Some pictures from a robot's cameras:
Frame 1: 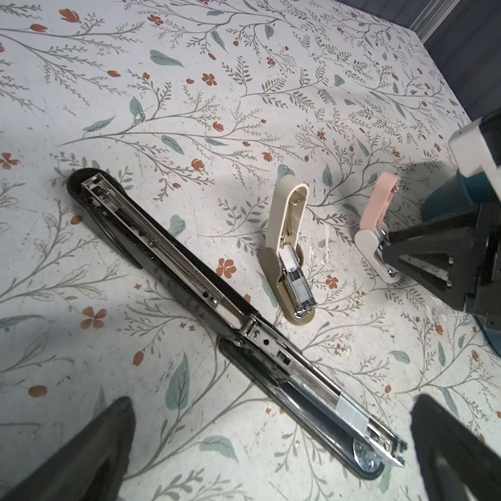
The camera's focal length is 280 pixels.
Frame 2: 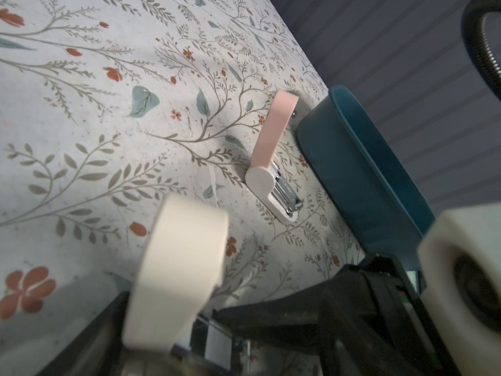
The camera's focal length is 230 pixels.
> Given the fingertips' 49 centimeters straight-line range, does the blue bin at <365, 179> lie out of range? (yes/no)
No
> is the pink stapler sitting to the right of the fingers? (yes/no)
Yes
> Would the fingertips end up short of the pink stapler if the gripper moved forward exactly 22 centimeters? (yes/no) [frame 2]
No
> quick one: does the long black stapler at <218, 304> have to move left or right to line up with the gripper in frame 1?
Right
